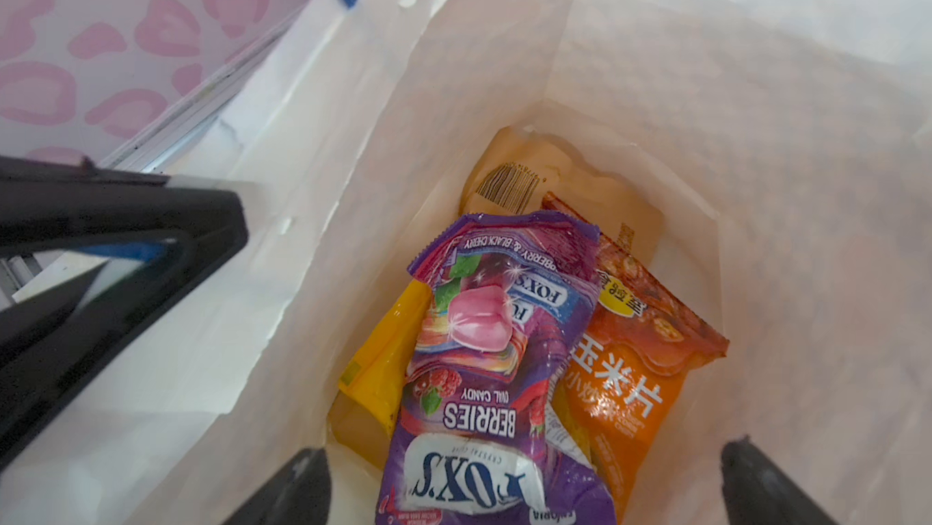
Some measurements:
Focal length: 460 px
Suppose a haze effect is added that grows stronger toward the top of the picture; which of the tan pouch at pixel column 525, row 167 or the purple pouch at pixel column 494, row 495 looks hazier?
the tan pouch
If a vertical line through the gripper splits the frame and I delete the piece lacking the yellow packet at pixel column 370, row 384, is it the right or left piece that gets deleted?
right
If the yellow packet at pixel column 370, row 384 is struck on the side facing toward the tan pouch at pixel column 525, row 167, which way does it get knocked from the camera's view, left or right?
left
